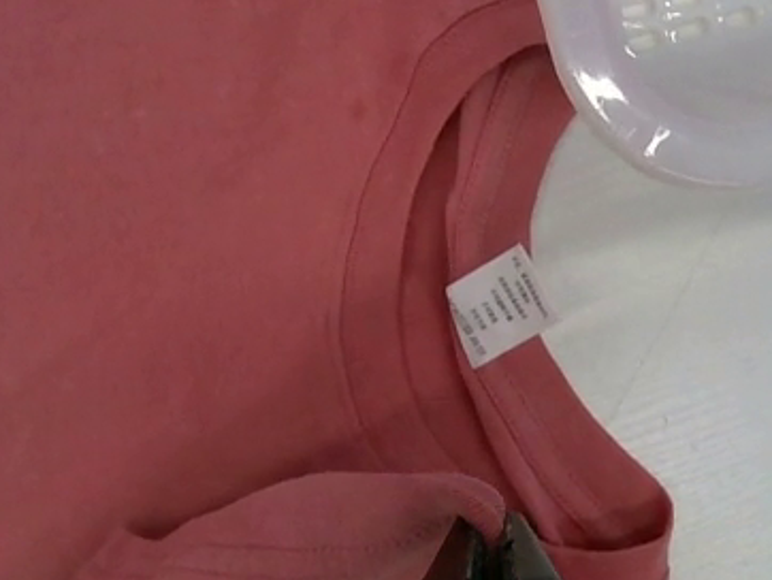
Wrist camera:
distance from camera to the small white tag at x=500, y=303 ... 25 centimeters
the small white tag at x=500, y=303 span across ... 3 centimeters
